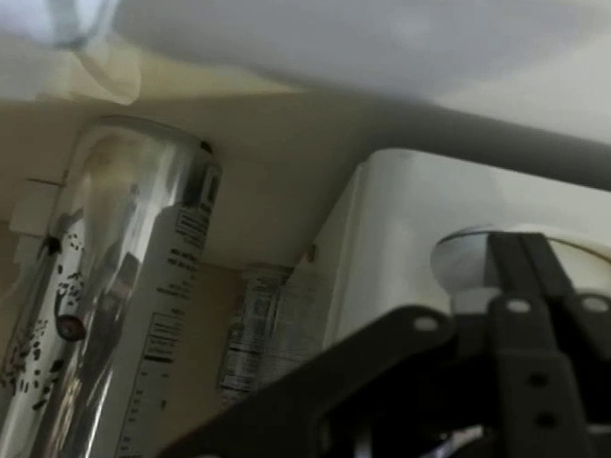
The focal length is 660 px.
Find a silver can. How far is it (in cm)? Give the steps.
Position in the image: (80, 394)
Edges: (22, 314), (172, 356)
Size in the image = √((172 − 22)² + (356 − 314)²) = 156 px
Physical size ≈ 5.0 cm
Distance = focal length × physical size / size in the image = 660 × 5.0 / 156 = 21.2 cm
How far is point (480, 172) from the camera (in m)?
0.175
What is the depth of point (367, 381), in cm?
10.3
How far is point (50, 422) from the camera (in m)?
0.205
